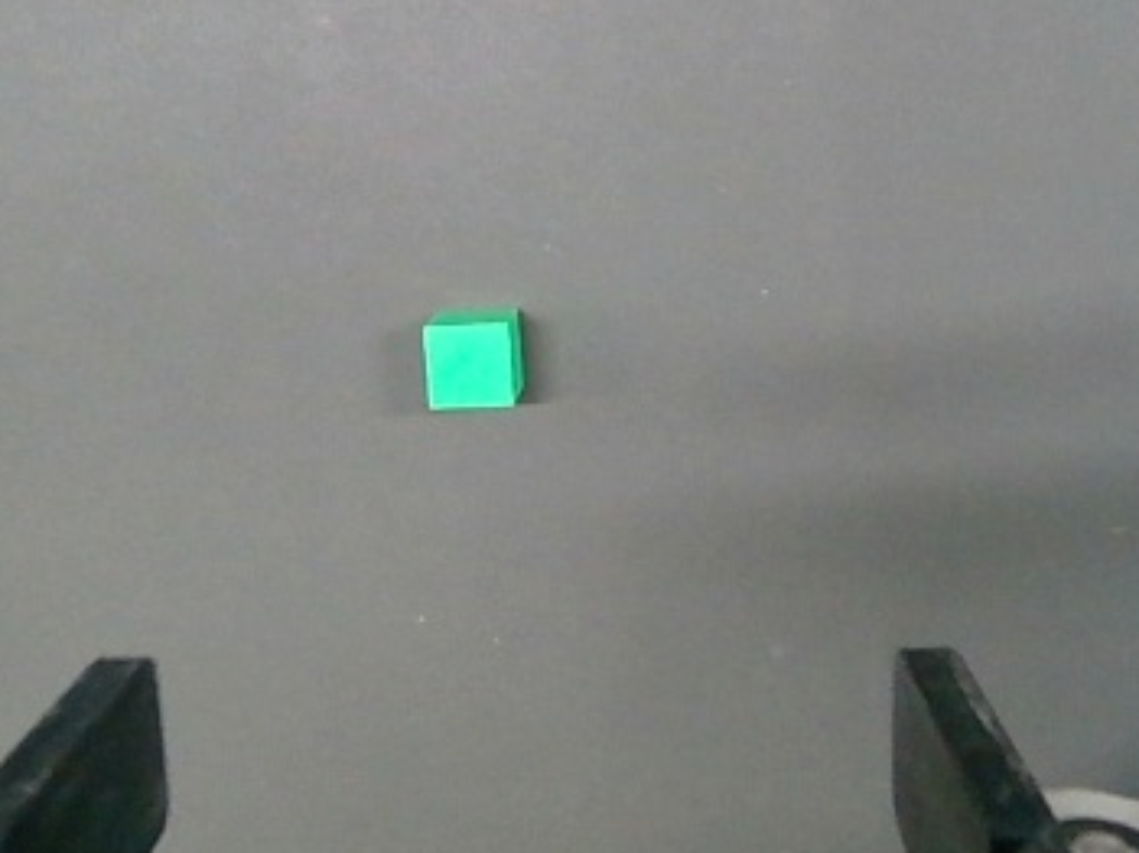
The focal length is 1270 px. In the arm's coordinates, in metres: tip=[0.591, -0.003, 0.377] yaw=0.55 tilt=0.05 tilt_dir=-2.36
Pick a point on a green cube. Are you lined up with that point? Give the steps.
Green cube: at (466, 343)
Where the gripper would land: (632, 317)
Error right in the picture ~ -0.068 m
Error up in the picture ~ -0.006 m
Picture right, in the arm's axes = (cos(yaw), sin(yaw)) = (cos(0.55), sin(0.55)) = (0.853, 0.523)
Picture up, in the arm's axes = (-sin(yaw), cos(yaw)) = (-0.523, 0.853)
Move = error right * picture right + error up * picture up = -0.068 * (0.853, 0.523) + (-0.006) * (-0.523, 0.853) = (-0.055, -0.041) m
Goal = tip + move = (0.591, -0.003) + (-0.055, -0.041) = (0.536, -0.044) m
Length of the move = sqrt((-0.055)**2 + (-0.041)**2) = 0.069 m
Lined up (within 0.02 m)? 0.069 >= 0.02, so no
